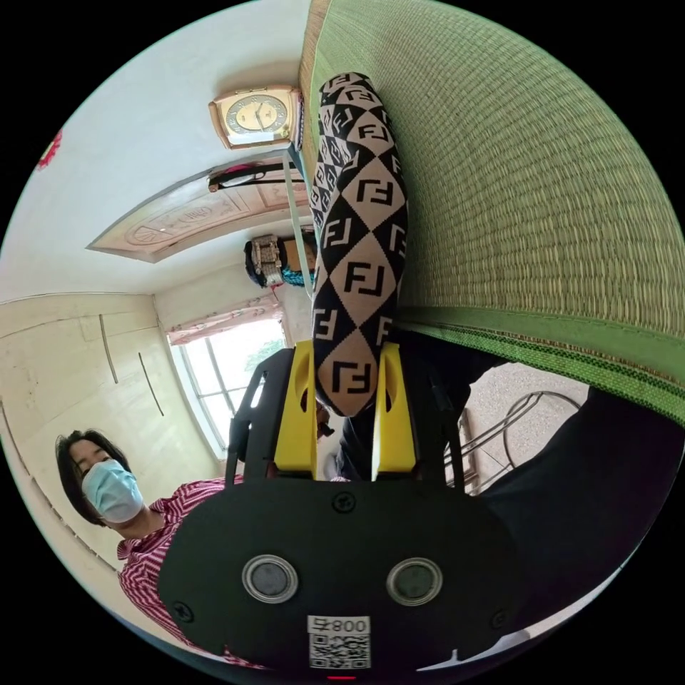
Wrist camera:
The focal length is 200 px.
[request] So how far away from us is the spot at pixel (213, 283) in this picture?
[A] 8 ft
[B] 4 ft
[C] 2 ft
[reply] A
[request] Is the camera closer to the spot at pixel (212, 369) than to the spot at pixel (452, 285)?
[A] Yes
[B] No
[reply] B
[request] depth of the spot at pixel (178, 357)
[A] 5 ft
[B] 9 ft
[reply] B
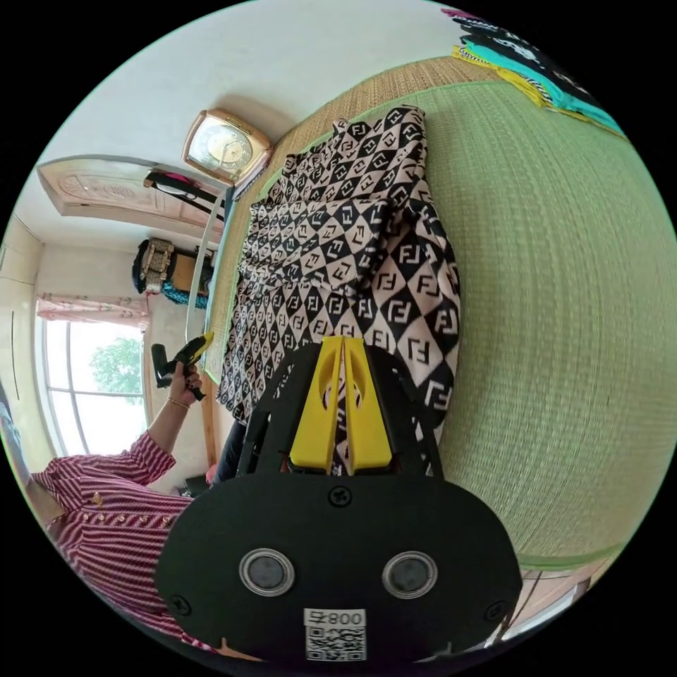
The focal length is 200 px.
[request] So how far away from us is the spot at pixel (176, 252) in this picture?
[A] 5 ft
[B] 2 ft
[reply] A
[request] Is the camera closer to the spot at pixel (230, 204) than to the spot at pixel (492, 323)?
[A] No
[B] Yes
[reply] A
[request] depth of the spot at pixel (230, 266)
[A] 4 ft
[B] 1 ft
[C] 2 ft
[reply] C
